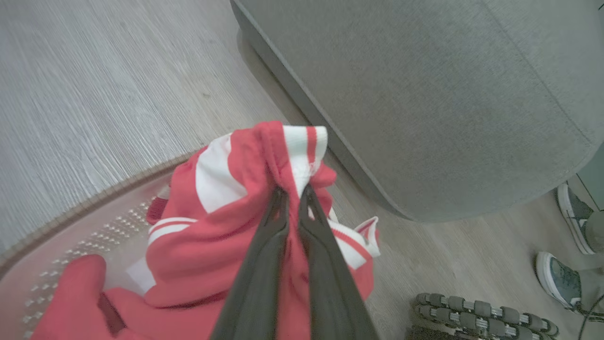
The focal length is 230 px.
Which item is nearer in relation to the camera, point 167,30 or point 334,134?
point 334,134

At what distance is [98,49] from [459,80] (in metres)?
0.530

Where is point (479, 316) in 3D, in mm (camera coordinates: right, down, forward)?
(252, 218, 310)

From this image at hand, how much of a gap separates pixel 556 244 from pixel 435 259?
626 millimetres

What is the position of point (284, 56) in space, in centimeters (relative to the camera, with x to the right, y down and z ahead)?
(-2.5, -16.3, 35.5)

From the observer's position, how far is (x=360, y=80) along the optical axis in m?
0.286

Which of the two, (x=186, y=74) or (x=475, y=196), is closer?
(x=475, y=196)

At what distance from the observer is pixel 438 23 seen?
0.693 feet

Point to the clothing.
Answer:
(189, 255)

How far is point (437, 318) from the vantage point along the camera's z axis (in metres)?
0.347

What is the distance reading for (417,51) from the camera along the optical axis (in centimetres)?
23.1

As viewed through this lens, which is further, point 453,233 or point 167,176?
point 453,233

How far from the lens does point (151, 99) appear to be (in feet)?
1.253

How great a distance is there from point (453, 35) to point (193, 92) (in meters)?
0.394

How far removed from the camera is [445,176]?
27.9cm

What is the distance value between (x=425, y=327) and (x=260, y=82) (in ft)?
1.809

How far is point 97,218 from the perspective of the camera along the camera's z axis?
0.665 ft

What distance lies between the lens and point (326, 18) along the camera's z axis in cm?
27.6
